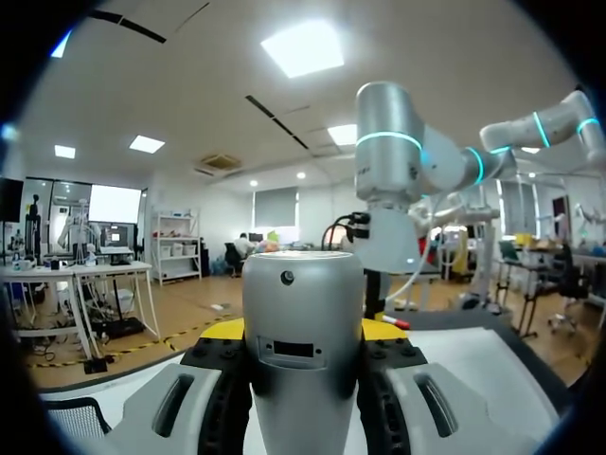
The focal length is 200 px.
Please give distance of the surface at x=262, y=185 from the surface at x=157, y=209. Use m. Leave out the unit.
2.8
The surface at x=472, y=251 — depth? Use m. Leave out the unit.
3.1
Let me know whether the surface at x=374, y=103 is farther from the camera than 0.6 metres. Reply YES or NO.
NO
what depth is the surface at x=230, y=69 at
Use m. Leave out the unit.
1.4
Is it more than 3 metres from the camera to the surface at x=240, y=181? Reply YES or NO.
YES
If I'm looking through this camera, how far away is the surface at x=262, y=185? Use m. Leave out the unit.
5.2
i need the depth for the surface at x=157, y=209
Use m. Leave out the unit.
3.6
